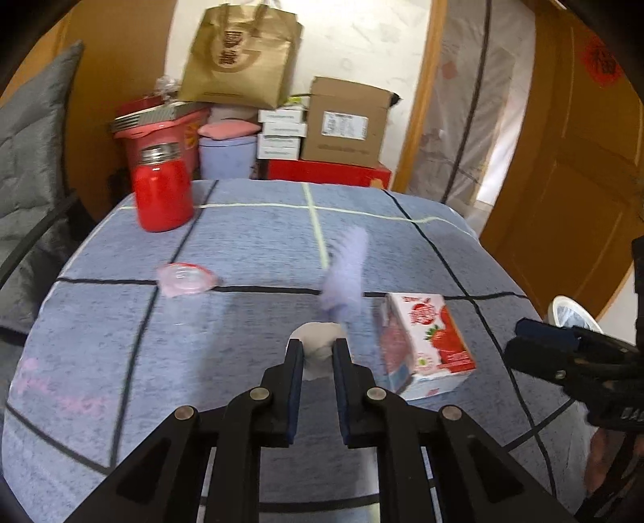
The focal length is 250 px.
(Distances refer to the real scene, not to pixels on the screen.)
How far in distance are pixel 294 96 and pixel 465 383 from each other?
77.7 centimetres

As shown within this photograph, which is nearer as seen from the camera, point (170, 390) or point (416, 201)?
point (170, 390)

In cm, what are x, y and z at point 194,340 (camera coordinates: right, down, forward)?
(-9.0, 4.2, 15.8)

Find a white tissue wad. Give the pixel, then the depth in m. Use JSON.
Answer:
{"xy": [317, 342], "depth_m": 0.130}

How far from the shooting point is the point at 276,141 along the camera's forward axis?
62.4cm

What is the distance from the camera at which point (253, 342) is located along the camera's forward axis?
0.167 meters

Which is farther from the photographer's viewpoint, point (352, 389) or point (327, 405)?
point (327, 405)

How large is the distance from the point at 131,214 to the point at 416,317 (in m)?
0.383

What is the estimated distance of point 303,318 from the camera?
19.0 cm

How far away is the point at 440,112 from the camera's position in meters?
0.911

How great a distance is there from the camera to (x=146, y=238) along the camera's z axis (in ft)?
0.789

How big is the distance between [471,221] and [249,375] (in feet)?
5.371

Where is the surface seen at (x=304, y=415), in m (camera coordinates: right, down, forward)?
(-0.009, 0.080, 0.133)

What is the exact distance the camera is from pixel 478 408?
143mm

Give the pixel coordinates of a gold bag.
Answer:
[241,56]

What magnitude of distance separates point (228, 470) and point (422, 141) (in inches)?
53.27

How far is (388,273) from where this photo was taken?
25.0cm

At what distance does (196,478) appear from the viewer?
0.048 meters

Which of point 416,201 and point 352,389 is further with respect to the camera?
point 416,201
